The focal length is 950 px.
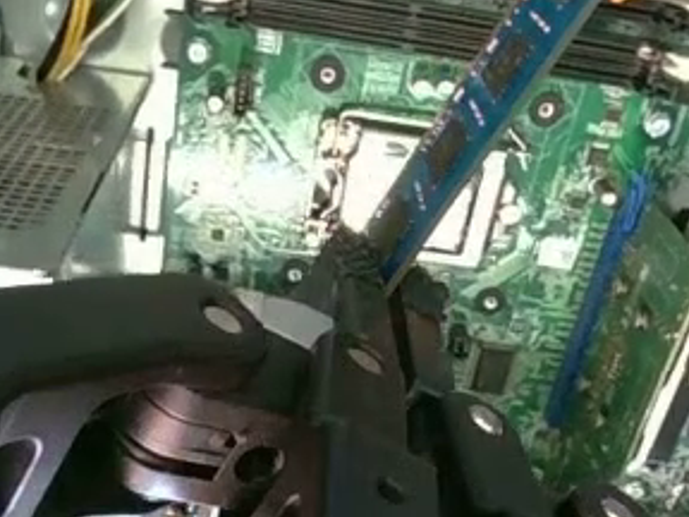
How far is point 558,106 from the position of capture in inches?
12.98

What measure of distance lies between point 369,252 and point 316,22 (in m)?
0.167

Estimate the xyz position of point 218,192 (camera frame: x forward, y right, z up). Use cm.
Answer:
(34.0, -4.5, 2.3)

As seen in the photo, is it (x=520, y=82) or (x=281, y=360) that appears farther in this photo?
(x=520, y=82)

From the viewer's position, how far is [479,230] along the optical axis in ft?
1.129

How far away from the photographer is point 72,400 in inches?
3.68

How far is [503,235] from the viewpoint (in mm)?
350

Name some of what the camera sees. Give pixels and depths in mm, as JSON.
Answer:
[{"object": "ram", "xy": [529, 46], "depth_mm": 156}]

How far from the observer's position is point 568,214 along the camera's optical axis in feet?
1.139

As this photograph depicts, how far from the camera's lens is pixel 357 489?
0.089 metres

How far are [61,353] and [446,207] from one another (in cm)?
8.1

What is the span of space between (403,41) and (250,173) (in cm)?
6.9

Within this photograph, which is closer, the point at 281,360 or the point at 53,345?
the point at 53,345

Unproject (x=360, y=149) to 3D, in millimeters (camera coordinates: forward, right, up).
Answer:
(330, 5, 36)

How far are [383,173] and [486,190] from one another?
0.036 m

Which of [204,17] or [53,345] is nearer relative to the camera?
[53,345]

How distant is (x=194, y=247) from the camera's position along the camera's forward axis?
0.349m

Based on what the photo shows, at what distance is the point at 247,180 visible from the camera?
33.8 centimetres
